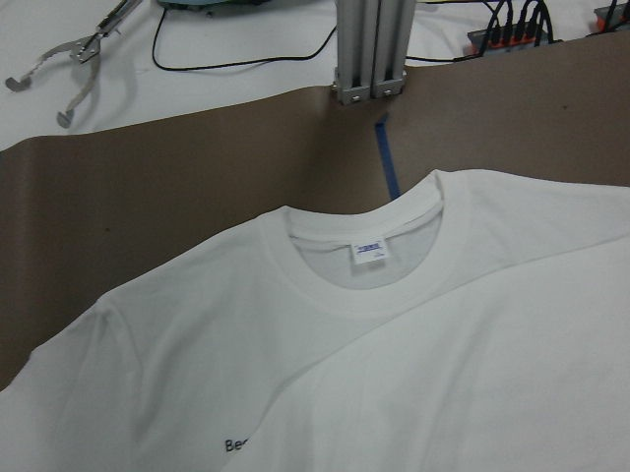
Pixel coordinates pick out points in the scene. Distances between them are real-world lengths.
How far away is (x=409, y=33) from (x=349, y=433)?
1.111ft

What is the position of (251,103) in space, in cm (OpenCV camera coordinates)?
(-6.9, -13.9, 48.2)

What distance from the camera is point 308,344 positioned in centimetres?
38.7

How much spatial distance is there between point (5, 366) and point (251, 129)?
1.032ft

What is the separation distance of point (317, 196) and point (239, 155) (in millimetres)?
92

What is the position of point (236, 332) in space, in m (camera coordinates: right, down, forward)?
(-0.069, 0.086, 0.396)

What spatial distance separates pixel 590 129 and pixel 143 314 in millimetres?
459

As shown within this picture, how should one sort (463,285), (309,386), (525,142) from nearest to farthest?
(309,386) < (463,285) < (525,142)

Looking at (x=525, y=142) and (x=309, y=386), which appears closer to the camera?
(x=309, y=386)

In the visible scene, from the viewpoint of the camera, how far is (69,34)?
26.72 inches

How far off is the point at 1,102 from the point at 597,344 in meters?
0.776

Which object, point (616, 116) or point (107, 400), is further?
point (616, 116)

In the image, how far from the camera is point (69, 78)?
646mm

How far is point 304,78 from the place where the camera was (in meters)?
0.619

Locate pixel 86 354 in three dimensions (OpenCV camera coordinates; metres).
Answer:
(-0.202, 0.105, 0.398)

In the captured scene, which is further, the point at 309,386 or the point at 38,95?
the point at 38,95

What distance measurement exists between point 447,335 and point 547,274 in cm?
10.5

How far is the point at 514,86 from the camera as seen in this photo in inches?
18.42

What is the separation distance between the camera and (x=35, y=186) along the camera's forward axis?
46.3cm

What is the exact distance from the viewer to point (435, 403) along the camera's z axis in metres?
0.361

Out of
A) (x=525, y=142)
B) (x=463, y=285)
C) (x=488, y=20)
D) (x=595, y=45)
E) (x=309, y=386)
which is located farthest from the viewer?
(x=488, y=20)

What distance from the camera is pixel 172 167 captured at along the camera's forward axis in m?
0.462

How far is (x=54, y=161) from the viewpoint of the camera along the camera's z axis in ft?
1.544
